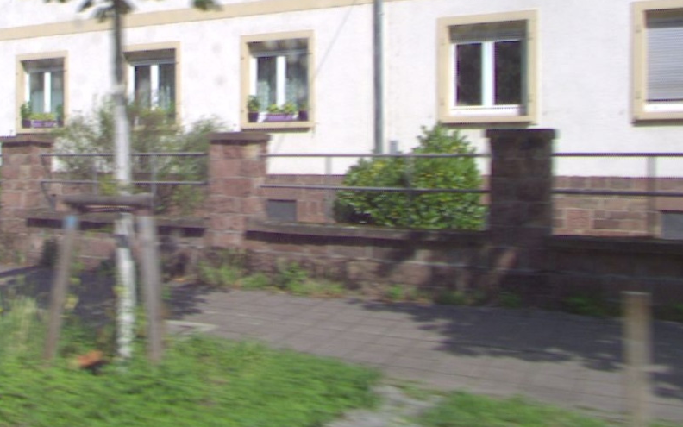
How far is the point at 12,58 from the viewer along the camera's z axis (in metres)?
17.4

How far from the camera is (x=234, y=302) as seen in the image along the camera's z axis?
8.25m

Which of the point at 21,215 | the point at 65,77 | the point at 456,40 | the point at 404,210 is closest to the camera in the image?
the point at 21,215

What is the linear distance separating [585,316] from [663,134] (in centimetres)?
638

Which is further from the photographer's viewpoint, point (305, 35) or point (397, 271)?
point (305, 35)

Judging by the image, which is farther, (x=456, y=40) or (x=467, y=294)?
(x=456, y=40)

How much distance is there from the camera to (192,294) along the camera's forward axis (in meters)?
8.53

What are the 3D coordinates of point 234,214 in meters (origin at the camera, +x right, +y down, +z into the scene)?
(-1.16, 0.01, 9.24)

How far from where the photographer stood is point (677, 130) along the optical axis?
13.5 metres

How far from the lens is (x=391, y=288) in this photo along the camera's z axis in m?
8.61

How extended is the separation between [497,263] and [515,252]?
191 mm

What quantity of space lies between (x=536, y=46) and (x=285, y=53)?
14.1 feet

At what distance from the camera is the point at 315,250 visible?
8.93m

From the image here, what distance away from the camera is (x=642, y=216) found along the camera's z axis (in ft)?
44.9

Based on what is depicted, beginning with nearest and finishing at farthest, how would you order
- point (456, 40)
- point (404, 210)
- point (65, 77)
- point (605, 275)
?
point (605, 275) < point (404, 210) < point (456, 40) < point (65, 77)

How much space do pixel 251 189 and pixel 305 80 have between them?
6.98 metres

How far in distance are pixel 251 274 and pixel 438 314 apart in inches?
82.4

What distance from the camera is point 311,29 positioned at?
1518cm

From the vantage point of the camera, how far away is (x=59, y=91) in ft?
57.9

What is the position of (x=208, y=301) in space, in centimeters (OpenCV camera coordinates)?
(-128, 82, 815)

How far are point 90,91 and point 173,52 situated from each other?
2017 millimetres

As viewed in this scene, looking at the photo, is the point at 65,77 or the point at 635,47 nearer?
the point at 635,47

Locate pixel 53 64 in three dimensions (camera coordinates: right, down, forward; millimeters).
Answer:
(-6116, -3077, 17304)
